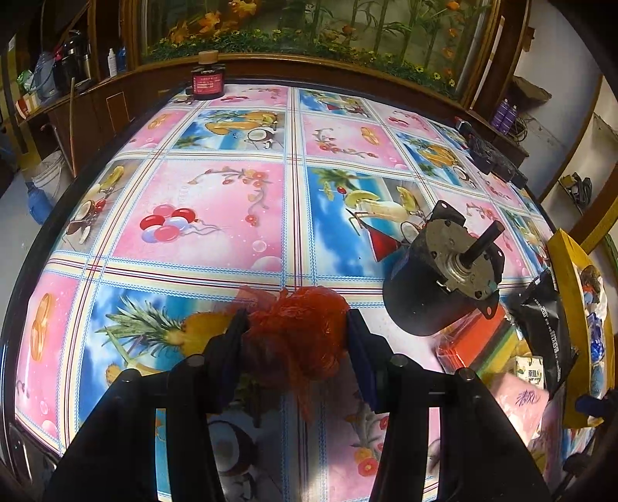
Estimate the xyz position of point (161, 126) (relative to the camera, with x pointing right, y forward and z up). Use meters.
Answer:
(-0.181, 0.248, 0.170)

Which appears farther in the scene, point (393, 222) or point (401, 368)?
point (393, 222)

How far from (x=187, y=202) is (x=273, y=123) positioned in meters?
0.17

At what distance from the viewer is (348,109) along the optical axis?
0.35 meters

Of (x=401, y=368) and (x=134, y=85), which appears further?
(x=134, y=85)

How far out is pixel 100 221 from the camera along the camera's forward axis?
0.15 meters

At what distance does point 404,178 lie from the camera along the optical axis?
0.24 metres

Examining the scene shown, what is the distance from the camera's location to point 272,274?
0.15 metres

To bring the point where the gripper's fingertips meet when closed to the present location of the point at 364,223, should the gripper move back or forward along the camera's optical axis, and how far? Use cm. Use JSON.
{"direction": "forward", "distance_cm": 5.7}

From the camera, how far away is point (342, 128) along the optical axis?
294mm

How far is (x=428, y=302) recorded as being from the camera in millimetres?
111

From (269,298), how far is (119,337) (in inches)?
3.81

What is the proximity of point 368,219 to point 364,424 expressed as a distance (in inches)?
5.99

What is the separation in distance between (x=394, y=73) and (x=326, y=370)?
1.34 m

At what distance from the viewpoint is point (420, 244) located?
0.365 ft

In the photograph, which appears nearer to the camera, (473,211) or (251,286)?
(251,286)

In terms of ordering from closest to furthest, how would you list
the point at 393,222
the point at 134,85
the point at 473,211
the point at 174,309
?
the point at 174,309, the point at 393,222, the point at 473,211, the point at 134,85

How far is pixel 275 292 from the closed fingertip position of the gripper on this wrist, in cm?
2.0

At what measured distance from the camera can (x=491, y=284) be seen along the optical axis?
0.326 feet

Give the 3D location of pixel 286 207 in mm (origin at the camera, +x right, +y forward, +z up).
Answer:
(-8, 184, 36)

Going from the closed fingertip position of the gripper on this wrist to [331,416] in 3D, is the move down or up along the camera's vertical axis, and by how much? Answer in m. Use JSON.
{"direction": "down", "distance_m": 0.051}

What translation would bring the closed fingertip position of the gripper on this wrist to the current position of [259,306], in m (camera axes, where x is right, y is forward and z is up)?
(-0.021, 0.003, 0.004)

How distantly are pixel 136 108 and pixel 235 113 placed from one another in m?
1.11

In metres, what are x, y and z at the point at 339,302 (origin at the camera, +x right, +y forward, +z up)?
(0.022, 0.121, -0.025)

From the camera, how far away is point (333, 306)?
0.387 feet

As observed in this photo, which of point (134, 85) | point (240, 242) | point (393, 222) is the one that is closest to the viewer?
point (240, 242)

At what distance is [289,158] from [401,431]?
0.23m
